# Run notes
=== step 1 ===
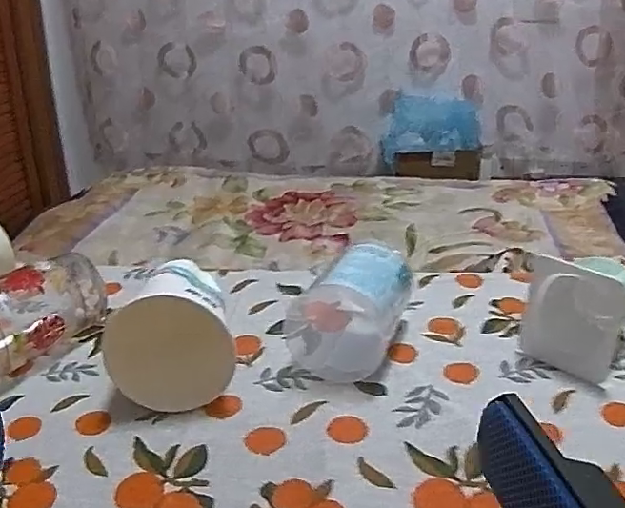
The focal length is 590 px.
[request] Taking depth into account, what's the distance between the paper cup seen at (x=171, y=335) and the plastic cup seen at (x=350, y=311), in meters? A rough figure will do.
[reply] Roughly 0.09m in a straight line.
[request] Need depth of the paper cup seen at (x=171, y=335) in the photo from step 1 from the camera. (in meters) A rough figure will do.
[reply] The depth is 0.29m.
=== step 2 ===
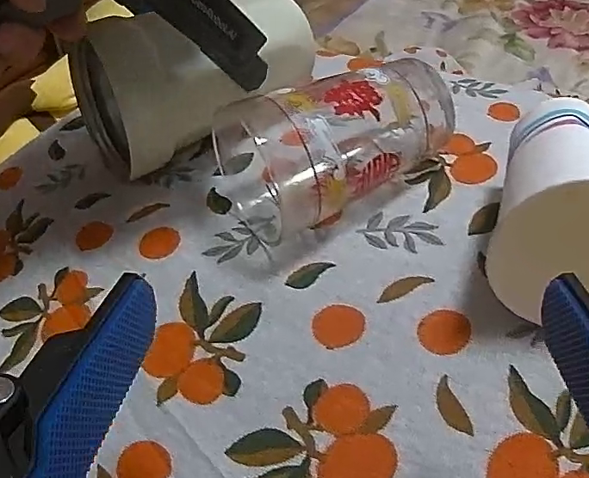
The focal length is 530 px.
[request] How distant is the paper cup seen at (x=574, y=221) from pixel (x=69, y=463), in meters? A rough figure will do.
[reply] ~0.16m
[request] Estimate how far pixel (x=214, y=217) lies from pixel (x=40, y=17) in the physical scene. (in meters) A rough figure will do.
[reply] Approximately 0.13m.
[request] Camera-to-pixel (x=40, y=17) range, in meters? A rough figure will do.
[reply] That's 0.19m.
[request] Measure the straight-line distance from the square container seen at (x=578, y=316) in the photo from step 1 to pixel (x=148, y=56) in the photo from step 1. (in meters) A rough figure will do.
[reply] Roughly 2.18m in a straight line.
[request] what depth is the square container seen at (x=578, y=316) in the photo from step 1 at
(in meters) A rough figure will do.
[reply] About 0.31m from the camera.
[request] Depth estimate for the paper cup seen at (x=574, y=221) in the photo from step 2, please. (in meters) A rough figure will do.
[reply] Maybe 0.16m.
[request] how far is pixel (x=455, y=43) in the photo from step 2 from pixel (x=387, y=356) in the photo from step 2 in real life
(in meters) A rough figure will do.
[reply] I get 0.89m.
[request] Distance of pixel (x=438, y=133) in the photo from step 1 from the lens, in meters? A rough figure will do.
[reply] The camera is 2.03m from pixel (x=438, y=133) in the photo from step 1.
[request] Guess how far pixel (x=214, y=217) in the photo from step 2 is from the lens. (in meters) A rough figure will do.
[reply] It's 0.27m away.
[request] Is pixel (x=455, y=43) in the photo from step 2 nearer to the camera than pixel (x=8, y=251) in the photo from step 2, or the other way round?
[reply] The closer one is pixel (x=8, y=251) in the photo from step 2.
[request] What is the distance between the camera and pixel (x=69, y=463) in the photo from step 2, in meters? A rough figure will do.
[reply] Roughly 0.08m.
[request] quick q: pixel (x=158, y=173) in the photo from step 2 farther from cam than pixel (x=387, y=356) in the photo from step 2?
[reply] Yes.
